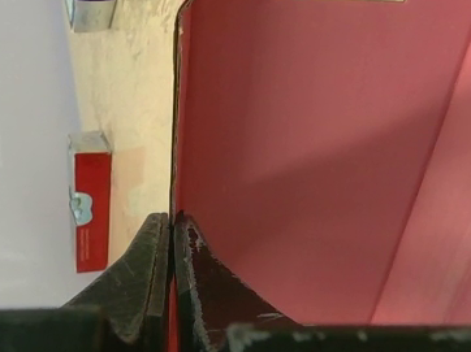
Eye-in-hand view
So the gripper opens to 1 inch. Is the pink-red card paper box at (91,157) too wide for it? Yes.
Does the pink-red card paper box at (91,157) need moving right or left to be centred horizontally in the frame? Right.
